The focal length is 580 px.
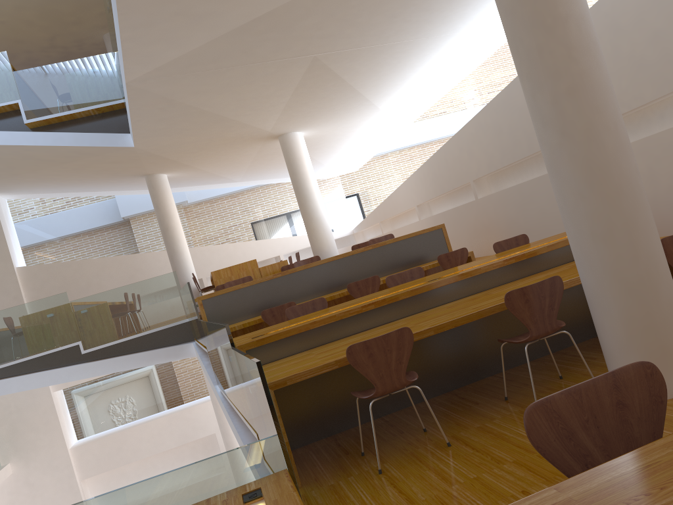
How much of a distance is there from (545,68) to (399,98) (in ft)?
20.3

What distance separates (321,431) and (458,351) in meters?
1.14

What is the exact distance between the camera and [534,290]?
3.34 meters

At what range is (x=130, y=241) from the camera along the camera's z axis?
13.5m

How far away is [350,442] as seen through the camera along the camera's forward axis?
12.2 ft

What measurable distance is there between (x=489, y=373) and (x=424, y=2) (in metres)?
3.64

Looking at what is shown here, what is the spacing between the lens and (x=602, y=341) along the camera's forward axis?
3.12m

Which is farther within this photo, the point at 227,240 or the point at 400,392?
the point at 227,240

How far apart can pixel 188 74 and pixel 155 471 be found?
10.3 m

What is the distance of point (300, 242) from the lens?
46.2ft

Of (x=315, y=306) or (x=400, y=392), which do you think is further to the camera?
(x=315, y=306)

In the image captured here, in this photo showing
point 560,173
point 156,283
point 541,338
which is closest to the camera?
point 560,173

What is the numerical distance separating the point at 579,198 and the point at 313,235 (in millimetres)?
7106

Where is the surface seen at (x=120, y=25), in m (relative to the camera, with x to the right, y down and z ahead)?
(-1.73, -1.81, 4.66)

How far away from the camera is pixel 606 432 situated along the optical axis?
1.39 m

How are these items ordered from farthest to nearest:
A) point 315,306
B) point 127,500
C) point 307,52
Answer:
point 307,52 > point 315,306 > point 127,500

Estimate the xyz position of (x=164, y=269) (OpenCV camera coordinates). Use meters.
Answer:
(-3.94, 0.38, 13.36)

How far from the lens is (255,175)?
13.4 metres

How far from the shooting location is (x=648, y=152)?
4.91m

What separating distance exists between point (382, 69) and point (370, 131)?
3442 mm

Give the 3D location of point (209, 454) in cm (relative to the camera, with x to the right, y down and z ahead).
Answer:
(-298, 474, 1367)

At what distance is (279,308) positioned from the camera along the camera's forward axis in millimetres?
6145

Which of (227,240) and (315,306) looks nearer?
(315,306)
